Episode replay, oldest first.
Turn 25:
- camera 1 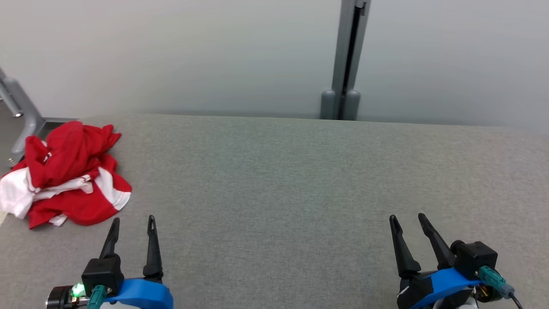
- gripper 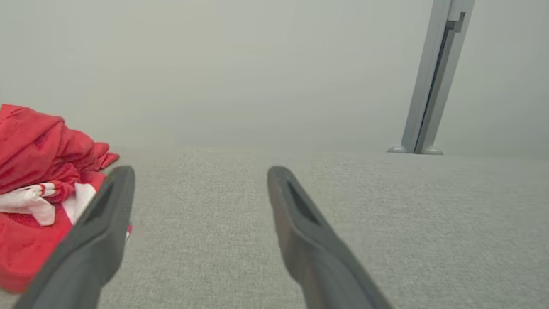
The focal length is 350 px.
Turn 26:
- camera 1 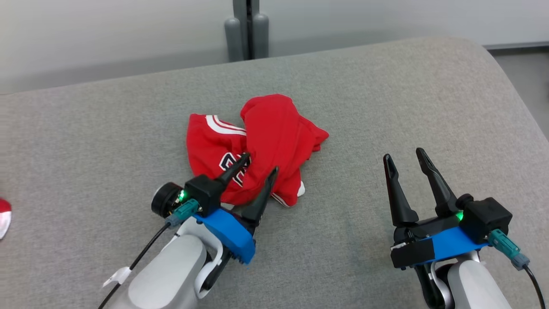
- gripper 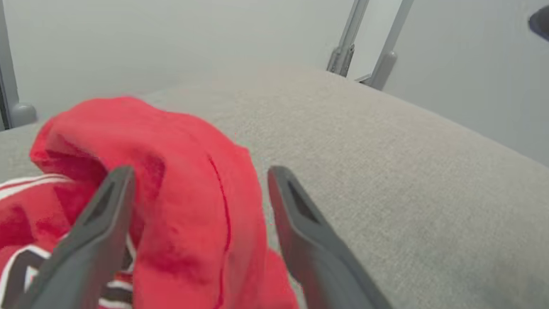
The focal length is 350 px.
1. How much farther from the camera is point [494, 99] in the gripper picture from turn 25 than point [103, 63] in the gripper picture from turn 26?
0.144m
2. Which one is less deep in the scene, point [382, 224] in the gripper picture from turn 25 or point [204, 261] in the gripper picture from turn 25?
point [204, 261] in the gripper picture from turn 25
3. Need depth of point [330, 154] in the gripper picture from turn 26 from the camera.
about 0.326m
